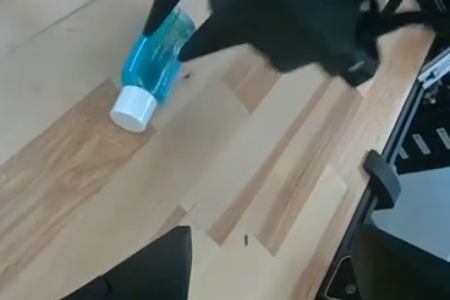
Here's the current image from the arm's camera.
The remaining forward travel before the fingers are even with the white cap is fourteen centimetres.
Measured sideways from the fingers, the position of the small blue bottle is seven centimetres to the left.
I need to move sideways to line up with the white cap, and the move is seven centimetres to the left.
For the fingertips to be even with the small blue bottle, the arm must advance sixteen centimetres.
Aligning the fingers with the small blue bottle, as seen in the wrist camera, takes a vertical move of three centimetres up.
